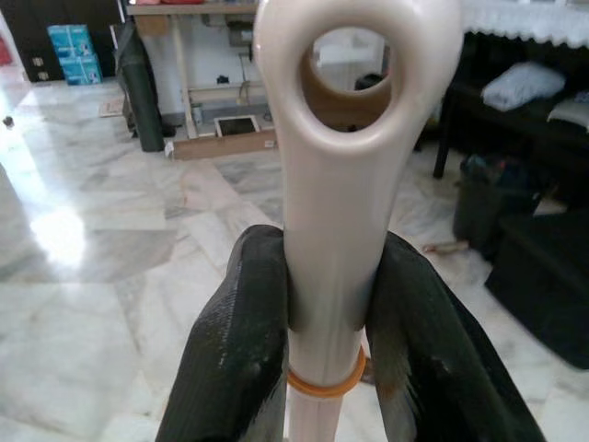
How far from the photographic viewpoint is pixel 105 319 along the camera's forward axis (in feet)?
3.425

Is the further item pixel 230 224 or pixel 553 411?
pixel 230 224

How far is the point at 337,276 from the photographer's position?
7.6 cm

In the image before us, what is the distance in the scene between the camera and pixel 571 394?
862 millimetres

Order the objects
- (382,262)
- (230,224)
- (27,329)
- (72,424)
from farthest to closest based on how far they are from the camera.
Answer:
(230,224) > (27,329) > (72,424) > (382,262)

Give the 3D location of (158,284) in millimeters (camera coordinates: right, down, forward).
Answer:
(-434, 199, 1161)

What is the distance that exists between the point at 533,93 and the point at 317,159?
1.496m

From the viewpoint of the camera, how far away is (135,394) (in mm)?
869

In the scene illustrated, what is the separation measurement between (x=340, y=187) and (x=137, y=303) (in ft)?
3.817

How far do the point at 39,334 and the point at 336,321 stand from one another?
3.893ft

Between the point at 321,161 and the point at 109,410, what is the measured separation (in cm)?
99.3

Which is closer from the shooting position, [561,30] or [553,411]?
[553,411]

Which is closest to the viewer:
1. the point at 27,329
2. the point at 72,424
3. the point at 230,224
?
the point at 72,424

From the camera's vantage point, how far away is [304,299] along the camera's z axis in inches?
3.20

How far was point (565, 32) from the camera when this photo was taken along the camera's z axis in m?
1.164

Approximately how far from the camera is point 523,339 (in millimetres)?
984

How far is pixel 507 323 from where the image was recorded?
102.9 cm

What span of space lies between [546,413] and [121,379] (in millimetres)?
974

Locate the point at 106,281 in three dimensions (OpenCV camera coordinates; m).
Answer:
(-0.605, 0.193, 1.173)

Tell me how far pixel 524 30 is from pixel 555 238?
2.534 feet

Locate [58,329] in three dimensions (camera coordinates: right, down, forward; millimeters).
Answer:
(-654, 297, 1013)

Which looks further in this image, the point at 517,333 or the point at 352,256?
the point at 517,333

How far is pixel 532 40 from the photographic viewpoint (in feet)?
4.159
